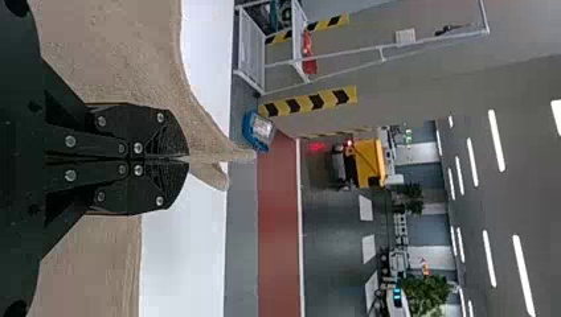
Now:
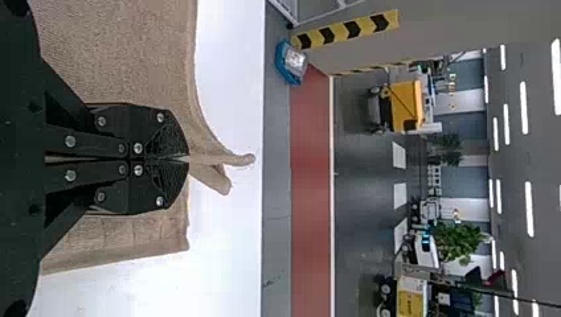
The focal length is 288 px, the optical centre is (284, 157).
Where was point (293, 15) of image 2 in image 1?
[260, 86]
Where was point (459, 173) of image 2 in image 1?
[423, 221]
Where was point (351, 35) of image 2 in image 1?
[315, 106]
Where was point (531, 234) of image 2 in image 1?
[494, 283]
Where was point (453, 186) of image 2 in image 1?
[418, 235]
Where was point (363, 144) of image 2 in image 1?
[330, 201]
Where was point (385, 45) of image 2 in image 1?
[347, 116]
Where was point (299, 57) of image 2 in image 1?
[266, 125]
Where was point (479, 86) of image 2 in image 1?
[433, 139]
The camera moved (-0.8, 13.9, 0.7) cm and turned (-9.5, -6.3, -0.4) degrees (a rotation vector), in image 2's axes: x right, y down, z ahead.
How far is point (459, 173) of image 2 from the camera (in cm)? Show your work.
Same point in image 1: (423, 221)
Lens distortion: small
With the camera's turn undone = (423, 221) rotated by (9.5, 6.3, 0.4) degrees = (460, 176)
Parallax in y = 176 - 173 = 3 px, too small to triangulate
Depth ≈ 1271.8 cm
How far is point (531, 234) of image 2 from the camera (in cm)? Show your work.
Same point in image 1: (494, 283)
Lens distortion: small
With the camera's turn undone = (494, 283) rotated by (9.5, 6.3, 0.4) degrees = (531, 240)
Parallax in y = 240 - 234 = 6 px, too small to triangulate
Depth ≈ 648.7 cm
